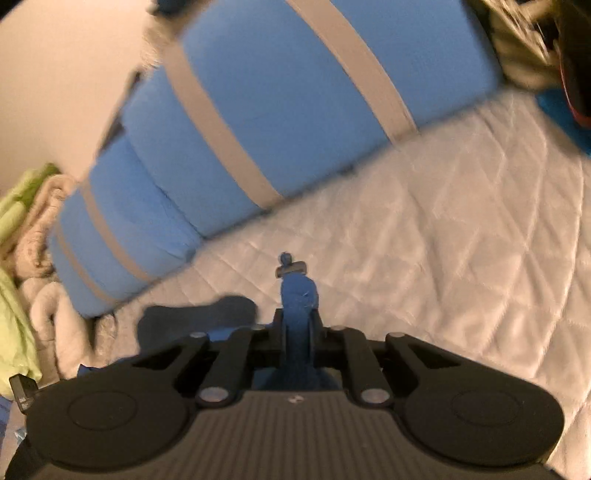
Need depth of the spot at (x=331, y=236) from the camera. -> 32.2 centimeters
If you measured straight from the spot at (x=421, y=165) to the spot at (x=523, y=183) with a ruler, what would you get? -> 12.0 centimeters
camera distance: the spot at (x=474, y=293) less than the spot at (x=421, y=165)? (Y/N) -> Y
